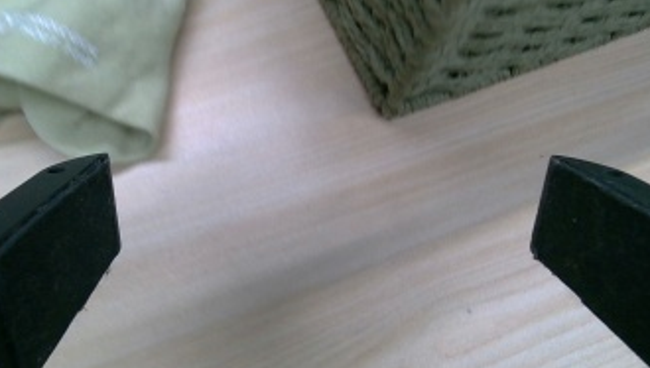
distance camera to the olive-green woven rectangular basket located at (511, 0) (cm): 12.5
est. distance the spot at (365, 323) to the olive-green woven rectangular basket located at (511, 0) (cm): 11.1
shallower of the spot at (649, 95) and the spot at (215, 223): spot at (215, 223)
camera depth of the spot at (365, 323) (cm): 15.0
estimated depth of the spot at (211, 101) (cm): 16.8
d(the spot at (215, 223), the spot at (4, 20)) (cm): 10.1
